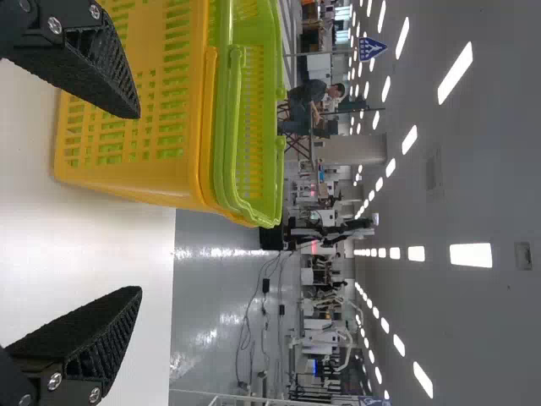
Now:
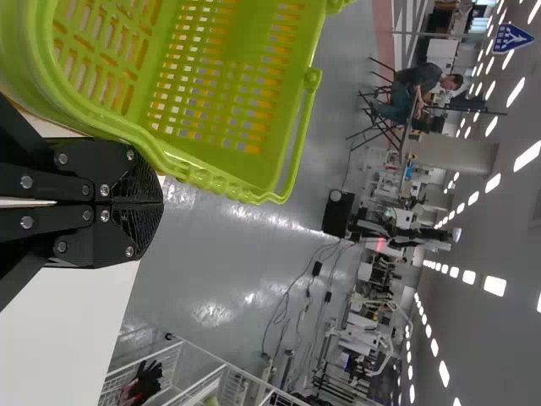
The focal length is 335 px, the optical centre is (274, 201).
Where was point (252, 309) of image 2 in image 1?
[219, 341]
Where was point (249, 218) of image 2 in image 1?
[197, 255]
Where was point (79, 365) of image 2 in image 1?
[152, 395]
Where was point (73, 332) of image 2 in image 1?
[145, 368]
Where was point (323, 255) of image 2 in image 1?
[268, 271]
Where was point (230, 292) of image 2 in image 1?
[196, 331]
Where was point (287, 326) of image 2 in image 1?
[254, 349]
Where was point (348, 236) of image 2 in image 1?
[286, 247]
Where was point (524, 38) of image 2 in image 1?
[380, 47]
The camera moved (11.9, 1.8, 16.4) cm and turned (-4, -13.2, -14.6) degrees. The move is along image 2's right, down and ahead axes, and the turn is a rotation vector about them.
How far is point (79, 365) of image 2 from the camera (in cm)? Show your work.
In image 1: (152, 395)
Lens distortion: small
Corrected for the turn = (152, 395) rotated by (4, 13.2, 14.6) degrees = (199, 330)
Disparity in x = 199 - 79 = 120 px
Pixels from centre = 199 - 274 = -75 px
Depth = (focal length * move right - pixels from centre * move ahead) / disparity = (335 * 11.9 - (-75) * 16.4) / 120 = (3986.5 - (-1230)) / 120 = 5216.5 / 120 = 43.5 cm
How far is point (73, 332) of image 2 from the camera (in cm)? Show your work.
In image 1: (145, 368)
Lens distortion: small
Corrected for the turn = (145, 368) rotated by (4, 13.2, 14.6) degrees = (199, 305)
Disparity in x = 199 - 73 = 126 px
Pixels from centre = 199 - 274 = -75 px
Depth = (focal length * move right - pixels from centre * move ahead) / disparity = (335 * 11.9 - (-75) * 16.4) / 126 = (3986.5 - (-1230)) / 126 = 5216.5 / 126 = 41.4 cm
